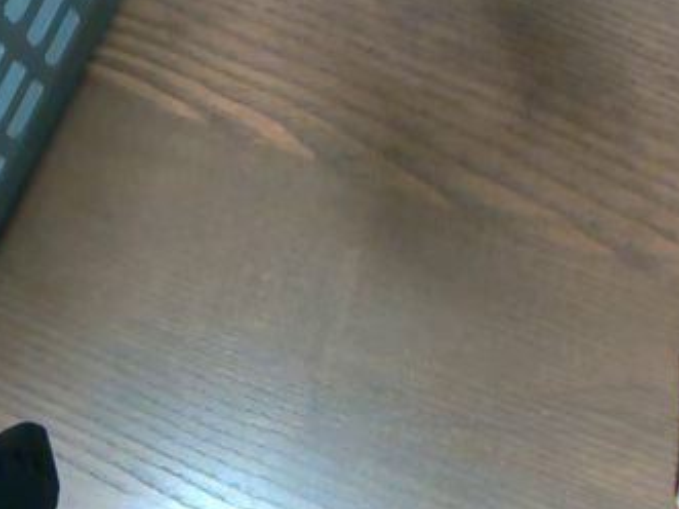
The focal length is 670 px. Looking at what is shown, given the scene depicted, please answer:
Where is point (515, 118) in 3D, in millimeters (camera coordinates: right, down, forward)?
(93, -72, 343)

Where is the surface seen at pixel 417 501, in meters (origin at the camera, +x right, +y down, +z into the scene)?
(0.038, 0.118, 0.320)

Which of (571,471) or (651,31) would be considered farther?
(651,31)

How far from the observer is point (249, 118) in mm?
347

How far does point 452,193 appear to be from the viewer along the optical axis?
33.9cm

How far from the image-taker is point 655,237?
333mm

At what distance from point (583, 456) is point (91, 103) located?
1.003 ft

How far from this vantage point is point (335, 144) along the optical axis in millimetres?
344

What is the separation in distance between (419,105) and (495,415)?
16.1 centimetres

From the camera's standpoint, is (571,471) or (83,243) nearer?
(571,471)

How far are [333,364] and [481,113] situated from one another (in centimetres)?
14.9

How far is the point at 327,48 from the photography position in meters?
0.351

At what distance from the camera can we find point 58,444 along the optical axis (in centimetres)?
32.9

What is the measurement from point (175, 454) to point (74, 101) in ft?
0.612

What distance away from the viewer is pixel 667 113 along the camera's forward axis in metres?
0.341

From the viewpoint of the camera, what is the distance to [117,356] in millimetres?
333

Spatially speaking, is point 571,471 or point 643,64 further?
point 643,64

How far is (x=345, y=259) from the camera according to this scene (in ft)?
1.103

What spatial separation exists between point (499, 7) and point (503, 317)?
0.547 feet

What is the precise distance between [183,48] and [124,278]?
124 millimetres

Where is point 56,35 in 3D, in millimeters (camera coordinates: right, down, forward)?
(-123, -95, 292)
